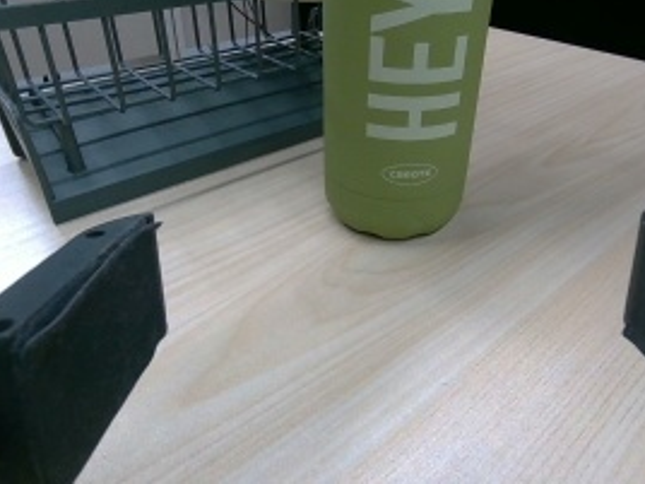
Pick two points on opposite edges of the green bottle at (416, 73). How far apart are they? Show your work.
Actual span ≈ 6.5 cm
Opposite edges: (323, 73), (480, 73)
Span in the image = 480 - 323 = 157 px
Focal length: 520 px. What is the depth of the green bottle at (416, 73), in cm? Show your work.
Distance = focal length · actual span / span in the image = 520 · 6.5 / 157 = 21.5 cm
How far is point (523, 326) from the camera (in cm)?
20.2
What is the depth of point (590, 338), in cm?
19.7
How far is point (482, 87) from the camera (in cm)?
44.5
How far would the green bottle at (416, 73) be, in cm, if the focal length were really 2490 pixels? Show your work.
Distance = focal length · actual span / span in the image = 2490 · 6.5 / 157 = 103.1 cm
